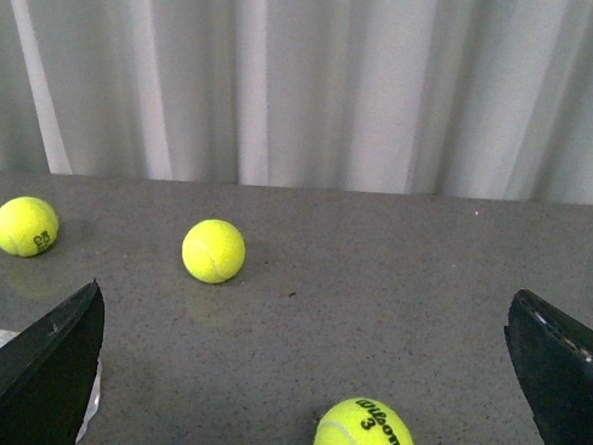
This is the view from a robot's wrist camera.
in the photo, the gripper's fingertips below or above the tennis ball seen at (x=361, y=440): above
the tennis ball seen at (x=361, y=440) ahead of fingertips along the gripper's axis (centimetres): 11.1
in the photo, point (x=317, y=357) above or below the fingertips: below
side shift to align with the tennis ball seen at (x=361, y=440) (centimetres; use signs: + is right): 5.8
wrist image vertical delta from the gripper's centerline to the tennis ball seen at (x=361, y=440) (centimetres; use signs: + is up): -22.3
